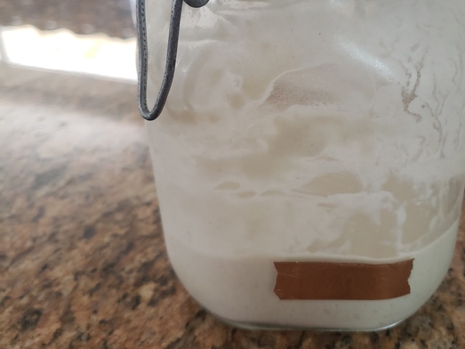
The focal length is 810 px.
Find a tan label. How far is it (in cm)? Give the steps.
Location: (341, 280)
Opposite edges: (276, 280), (407, 280)
Size in the image = 407 − 276 = 131 px
Physical size ≈ 4.8 cm
Depth = focal length × physical size / size in the image = 810 × 4.8 / 131 = 29.7 cm
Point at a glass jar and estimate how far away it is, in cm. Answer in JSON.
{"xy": [319, 93], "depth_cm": 26.2}
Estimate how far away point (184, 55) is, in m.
0.27
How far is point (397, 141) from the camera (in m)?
0.27
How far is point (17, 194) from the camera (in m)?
0.41
